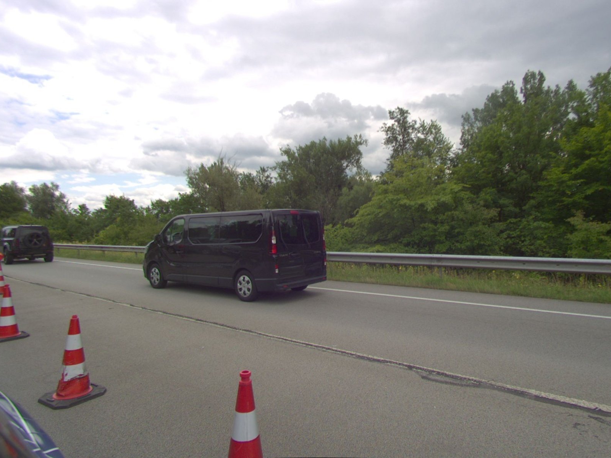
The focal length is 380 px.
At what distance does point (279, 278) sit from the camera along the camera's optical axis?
7.34m

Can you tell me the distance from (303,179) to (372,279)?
165ft

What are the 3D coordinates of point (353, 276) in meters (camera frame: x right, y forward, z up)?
(1.00, 7.95, -0.97)

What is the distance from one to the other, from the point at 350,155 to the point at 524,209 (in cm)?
5876

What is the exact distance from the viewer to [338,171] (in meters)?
72.3

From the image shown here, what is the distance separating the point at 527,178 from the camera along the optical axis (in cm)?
1447

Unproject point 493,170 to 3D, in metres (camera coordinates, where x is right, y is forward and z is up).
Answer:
(7.73, 15.34, 2.34)

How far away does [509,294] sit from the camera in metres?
8.13

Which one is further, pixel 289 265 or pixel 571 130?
pixel 571 130

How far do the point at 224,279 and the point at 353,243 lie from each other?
9.43 ft

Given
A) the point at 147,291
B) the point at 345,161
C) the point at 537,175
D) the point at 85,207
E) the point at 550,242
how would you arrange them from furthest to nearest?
the point at 345,161
the point at 85,207
the point at 537,175
the point at 550,242
the point at 147,291

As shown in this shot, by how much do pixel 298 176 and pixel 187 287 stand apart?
5245cm

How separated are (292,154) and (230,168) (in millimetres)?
32172

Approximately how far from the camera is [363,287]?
9.73m

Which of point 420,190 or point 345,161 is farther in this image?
point 345,161

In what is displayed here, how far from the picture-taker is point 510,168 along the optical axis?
16806 mm

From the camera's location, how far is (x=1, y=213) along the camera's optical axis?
64567mm

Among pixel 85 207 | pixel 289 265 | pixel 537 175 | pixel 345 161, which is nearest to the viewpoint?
pixel 289 265

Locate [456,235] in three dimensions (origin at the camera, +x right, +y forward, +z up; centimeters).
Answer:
(644, 1599, -26)

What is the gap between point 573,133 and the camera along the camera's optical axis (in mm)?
15564

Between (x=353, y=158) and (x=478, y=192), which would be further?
(x=353, y=158)

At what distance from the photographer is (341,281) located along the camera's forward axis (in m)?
7.54

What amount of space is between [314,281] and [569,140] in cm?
1259
